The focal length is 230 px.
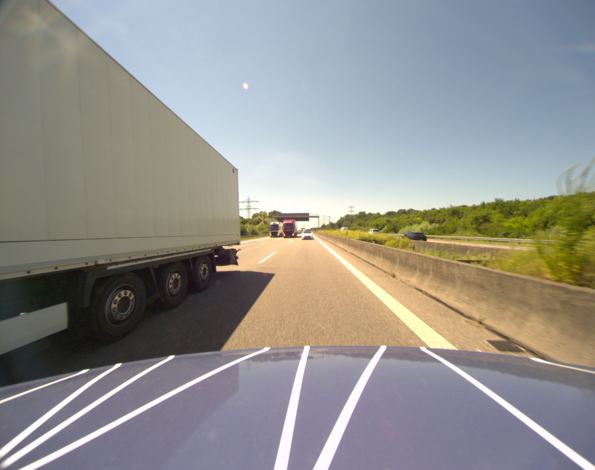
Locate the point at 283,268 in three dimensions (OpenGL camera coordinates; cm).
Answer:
(-60, -147, -982)

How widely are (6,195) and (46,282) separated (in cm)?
89

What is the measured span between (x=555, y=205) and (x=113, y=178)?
67981 millimetres

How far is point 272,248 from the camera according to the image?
21.6m

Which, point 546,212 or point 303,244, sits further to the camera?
point 546,212

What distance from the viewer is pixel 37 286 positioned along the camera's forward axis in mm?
2449

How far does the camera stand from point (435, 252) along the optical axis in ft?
34.9

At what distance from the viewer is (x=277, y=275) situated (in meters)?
8.38

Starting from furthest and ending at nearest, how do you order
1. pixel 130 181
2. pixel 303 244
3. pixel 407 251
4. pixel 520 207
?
pixel 520 207 > pixel 303 244 > pixel 407 251 > pixel 130 181

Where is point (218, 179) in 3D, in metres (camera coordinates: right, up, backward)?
(-2.43, 1.71, -7.05)

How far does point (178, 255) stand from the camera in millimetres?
4840

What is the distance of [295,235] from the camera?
49.1 meters

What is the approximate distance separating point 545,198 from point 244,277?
291 ft

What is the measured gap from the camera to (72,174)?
9.02 ft

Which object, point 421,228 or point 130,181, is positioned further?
point 421,228

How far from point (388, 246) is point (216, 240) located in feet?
34.9

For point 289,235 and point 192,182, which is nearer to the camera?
point 192,182

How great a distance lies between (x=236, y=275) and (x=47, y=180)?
6.59 m

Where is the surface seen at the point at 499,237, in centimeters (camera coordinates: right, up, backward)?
(2758, -32, -2956)

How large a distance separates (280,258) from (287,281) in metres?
6.22

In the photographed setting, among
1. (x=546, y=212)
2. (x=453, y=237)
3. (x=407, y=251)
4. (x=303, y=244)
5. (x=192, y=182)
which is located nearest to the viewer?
(x=192, y=182)

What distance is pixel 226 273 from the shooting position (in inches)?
365

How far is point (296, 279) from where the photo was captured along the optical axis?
7.55 m
